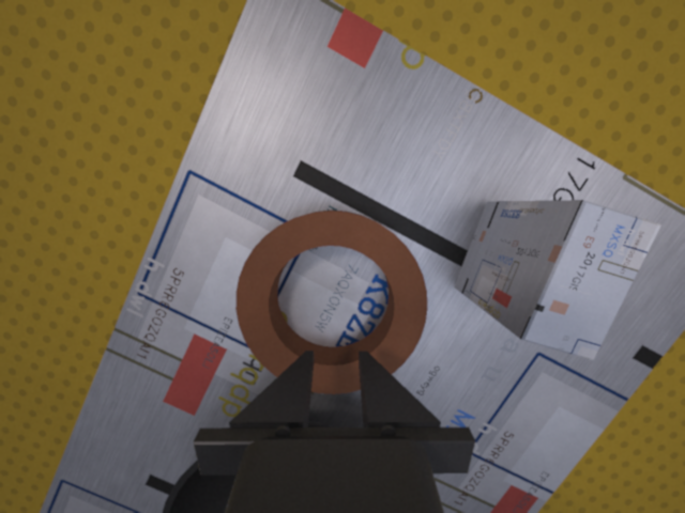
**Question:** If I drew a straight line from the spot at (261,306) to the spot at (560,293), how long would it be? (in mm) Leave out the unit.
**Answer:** 149

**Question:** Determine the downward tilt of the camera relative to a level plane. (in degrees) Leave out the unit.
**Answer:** 80

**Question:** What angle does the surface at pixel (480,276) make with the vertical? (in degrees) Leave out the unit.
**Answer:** 0

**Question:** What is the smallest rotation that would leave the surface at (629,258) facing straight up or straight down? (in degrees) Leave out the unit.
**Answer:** 0

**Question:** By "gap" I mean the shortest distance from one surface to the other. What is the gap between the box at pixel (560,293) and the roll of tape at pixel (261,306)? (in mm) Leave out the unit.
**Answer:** 24

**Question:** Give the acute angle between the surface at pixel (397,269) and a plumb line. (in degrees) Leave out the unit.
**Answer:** 90

